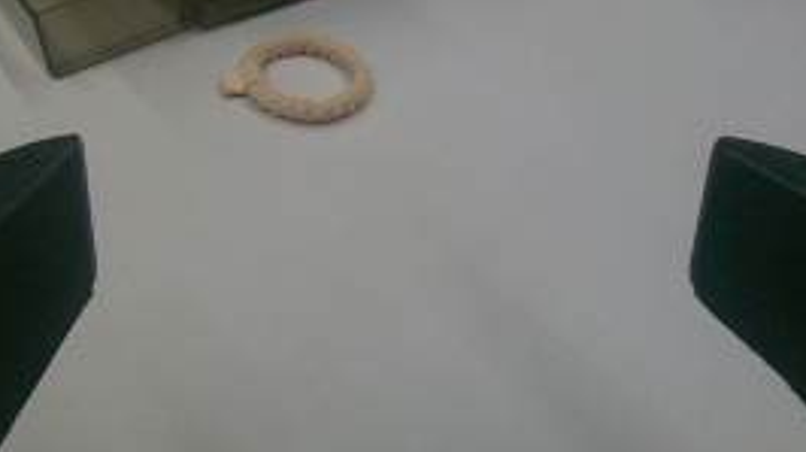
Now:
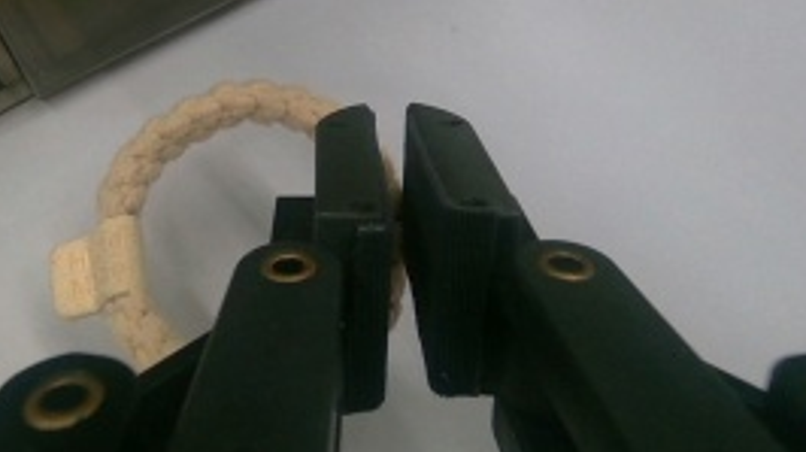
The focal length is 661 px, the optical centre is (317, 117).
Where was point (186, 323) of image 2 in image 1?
[278, 99]
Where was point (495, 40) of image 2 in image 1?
[424, 20]
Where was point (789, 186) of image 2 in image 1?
[565, 72]
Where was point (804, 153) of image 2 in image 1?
[575, 62]
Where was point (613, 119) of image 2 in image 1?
[482, 48]
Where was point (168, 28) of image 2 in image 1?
[262, 5]
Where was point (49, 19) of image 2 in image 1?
out of view
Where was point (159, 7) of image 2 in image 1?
out of view
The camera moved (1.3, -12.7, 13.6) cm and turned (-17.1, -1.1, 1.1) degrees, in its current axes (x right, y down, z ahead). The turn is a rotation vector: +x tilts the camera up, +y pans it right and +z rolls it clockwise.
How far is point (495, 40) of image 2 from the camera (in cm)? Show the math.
Match in image 1: (424, 20)
Lens distortion: small
Without the rotation = (424, 20) rotated by (17.1, 1.1, -1.1) degrees = (444, -201)
Parallax in y = -201 - 40 = -241 px
Pixels from centre = -201 - 117 = -318 px
Depth = (focal length * move down - pixels from centre * move ahead) / parallax = (661 * (-12.7) - (-318) * 13.6) / (-241) = (-8394.7 - (-4324.8)) / (-241) = -4069.9 / (-241) = 16.9 cm
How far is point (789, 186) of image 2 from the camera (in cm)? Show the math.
Match in image 1: (565, 72)
Lens distortion: small
Without the rotation = (565, 72) rotated by (17.1, 1.1, -1.1) degrees = (595, -143)
Parallax in y = -143 - 186 = -329 px
Pixels from centre = -143 - 117 = -260 px
Depth = (focal length * move down - pixels from centre * move ahead) / parallax = (661 * (-12.7) - (-260) * 13.6) / (-329) = (-8394.7 - (-3536)) / (-329) = -4858.7 / (-329) = 14.8 cm
